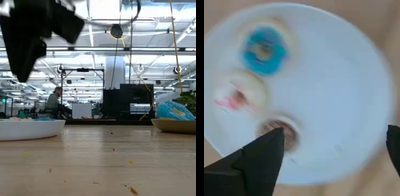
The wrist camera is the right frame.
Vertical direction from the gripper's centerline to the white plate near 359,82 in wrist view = Up
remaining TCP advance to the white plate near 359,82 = 0.07 m
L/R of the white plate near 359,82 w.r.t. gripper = Right
